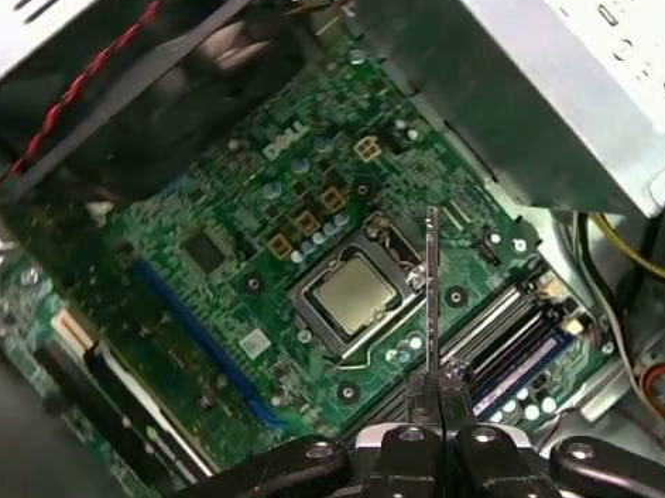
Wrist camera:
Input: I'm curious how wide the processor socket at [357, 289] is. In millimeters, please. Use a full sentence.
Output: From the image, the width of the processor socket at [357, 289] is estimated at 46 mm.
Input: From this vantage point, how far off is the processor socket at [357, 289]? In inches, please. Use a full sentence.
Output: The processor socket at [357, 289] is at a depth of 11.3 in.
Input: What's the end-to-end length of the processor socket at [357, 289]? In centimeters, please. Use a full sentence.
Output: Lengthwise, the processor socket at [357, 289] comes in at around 6.5 cm.
